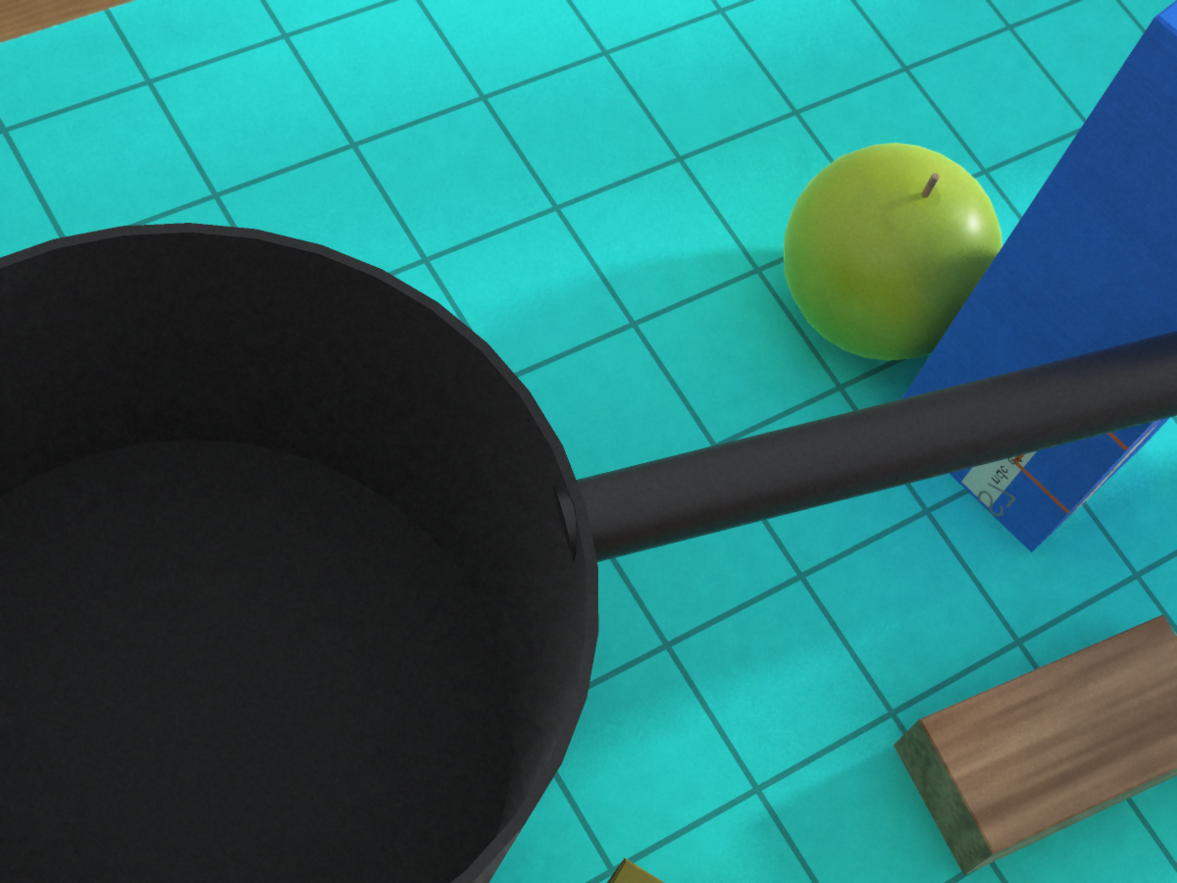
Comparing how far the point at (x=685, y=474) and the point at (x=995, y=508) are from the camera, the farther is the point at (x=995, y=508).
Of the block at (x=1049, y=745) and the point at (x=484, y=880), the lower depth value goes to the point at (x=484, y=880).
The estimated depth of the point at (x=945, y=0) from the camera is 72.9 centimeters.
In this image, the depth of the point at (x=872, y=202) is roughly 59.4 centimeters.
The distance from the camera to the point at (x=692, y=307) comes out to 64.1 centimeters.
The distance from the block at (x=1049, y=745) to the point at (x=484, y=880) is 19.8 centimeters.
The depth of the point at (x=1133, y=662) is 57.7 centimeters.
